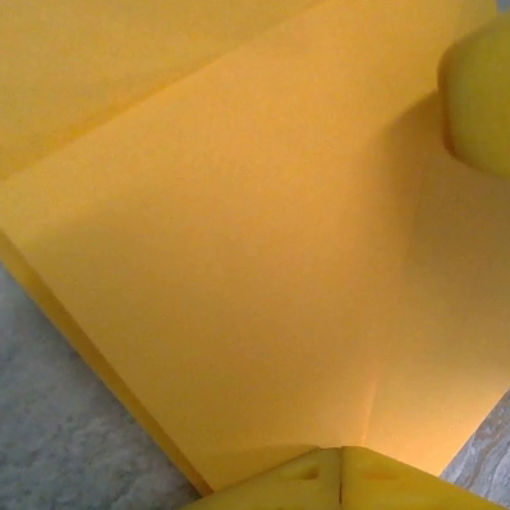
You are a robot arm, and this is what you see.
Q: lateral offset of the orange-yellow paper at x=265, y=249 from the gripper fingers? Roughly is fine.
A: Left 1 cm.
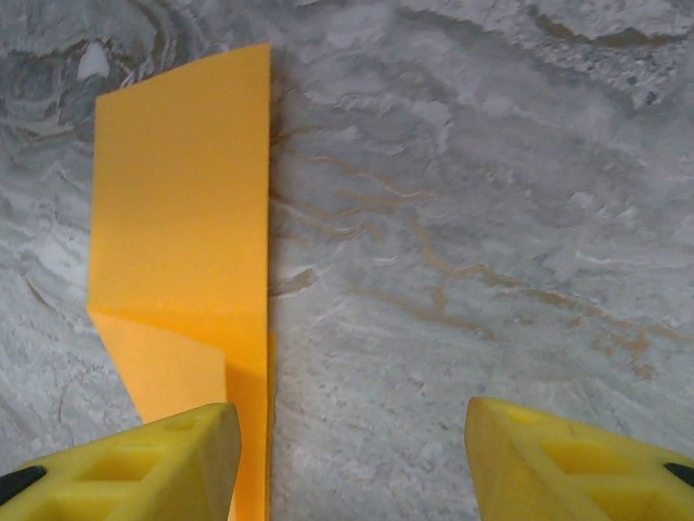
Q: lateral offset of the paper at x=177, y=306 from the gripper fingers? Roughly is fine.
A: Left 7 cm.
